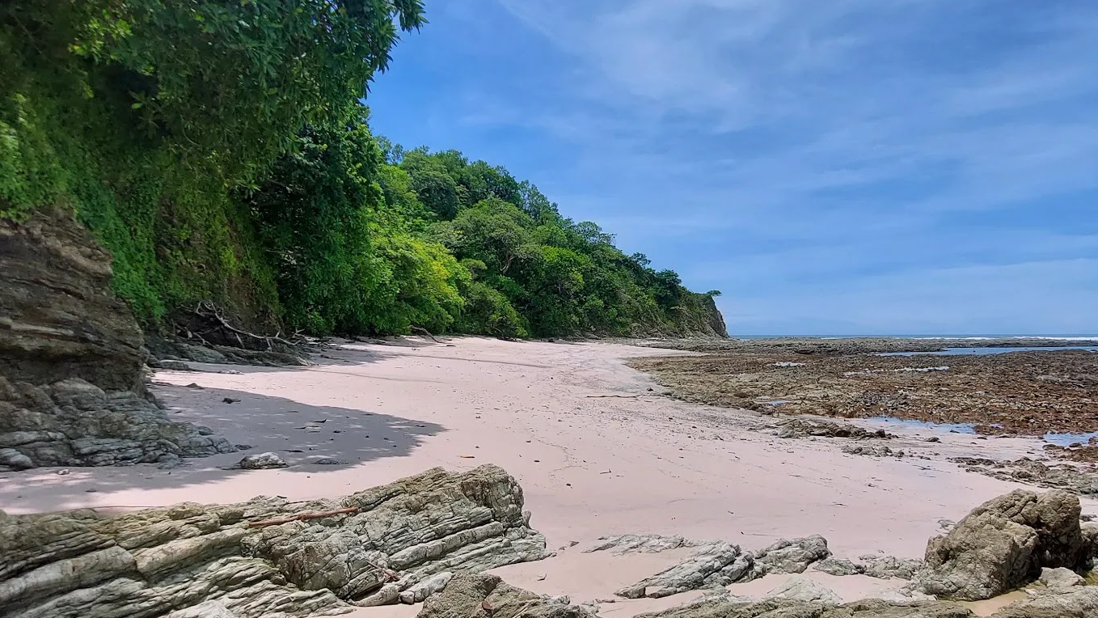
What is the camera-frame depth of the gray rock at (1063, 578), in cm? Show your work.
Opposite edges: (1037, 579), (1083, 578)
Physical span across the line of sight ≈ 32.7 cm
Apparent span = √((1083 − 1037)² + (579 − 578)²) = 46 px
Focal length ≈ 590 px
Depth = focal length × physical span / apparent span = 590 × 32.7 / 46 = 419.4 cm
